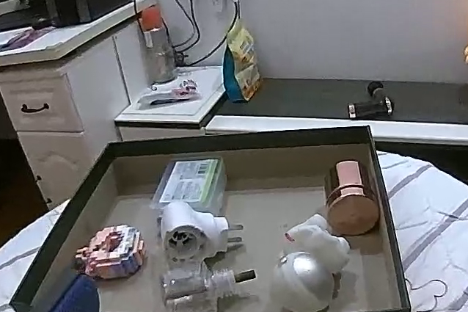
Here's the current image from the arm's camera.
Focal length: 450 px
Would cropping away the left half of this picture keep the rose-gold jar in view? Yes
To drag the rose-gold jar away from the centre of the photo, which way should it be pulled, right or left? Right
